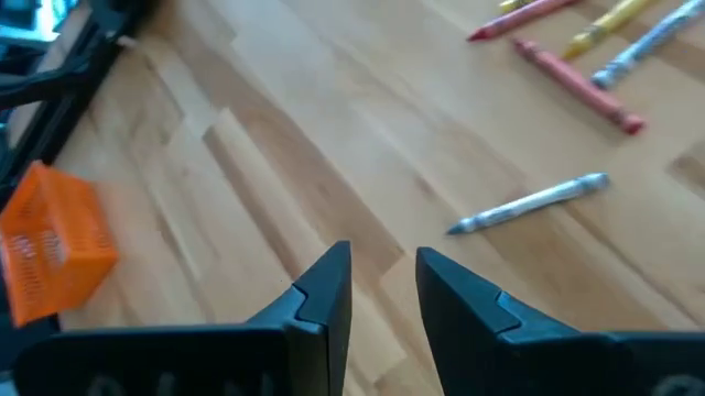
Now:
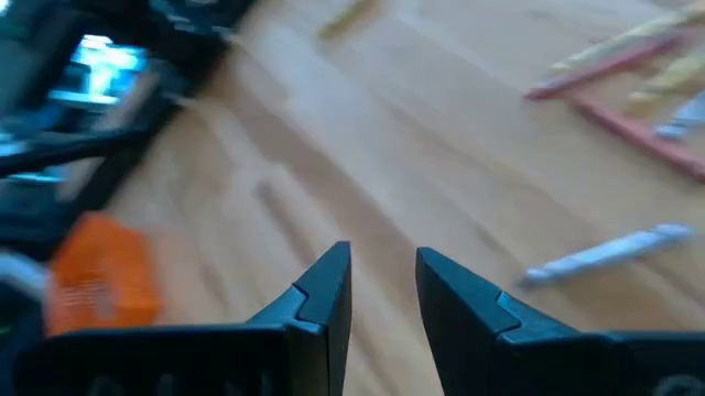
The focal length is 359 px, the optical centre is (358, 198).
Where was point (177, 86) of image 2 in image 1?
[114, 23]
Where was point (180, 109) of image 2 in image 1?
[123, 50]
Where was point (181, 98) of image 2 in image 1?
[122, 37]
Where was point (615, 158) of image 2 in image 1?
[551, 106]
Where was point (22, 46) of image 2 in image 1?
out of view
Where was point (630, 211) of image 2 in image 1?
[560, 160]
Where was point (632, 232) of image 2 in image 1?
[560, 182]
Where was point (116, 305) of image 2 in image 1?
[65, 256]
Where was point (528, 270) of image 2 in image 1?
[461, 219]
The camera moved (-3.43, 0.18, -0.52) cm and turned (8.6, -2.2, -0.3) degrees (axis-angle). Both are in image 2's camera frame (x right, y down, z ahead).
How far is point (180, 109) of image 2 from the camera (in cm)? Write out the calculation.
Same point in image 1: (123, 50)
Lens distortion: small
Without the rotation = (123, 50) rotated by (-8.6, 2.2, 0.3) degrees = (153, 111)
Disparity in x = 153 - 180 = -27 px
Pixels from centre = 153 - 358 = -205 px
Depth = (focal length * move right - pixels from centre * move ahead) / disparity = (359 * (-3.43) - (-205) * (-0.52)) / (-27) = (-1231.37 - 106.6) / (-27) = -1337.97 / (-27) = 49.6 cm
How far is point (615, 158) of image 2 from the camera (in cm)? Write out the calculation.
Same point in image 1: (551, 106)
Lens distortion: small
Without the rotation = (551, 106) rotated by (-8.6, 2.2, 0.3) degrees = (564, 161)
Disparity in x = 564 - 615 = -51 px
Pixels from centre = 564 - 358 = 206 px
Depth = (focal length * move right - pixels from centre * move ahead) / disparity = (359 * (-3.43) - 206 * (-0.52)) / (-51) = (-1231.37 - (-107.12)) / (-51) = -1124.25 / (-51) = 22.0 cm
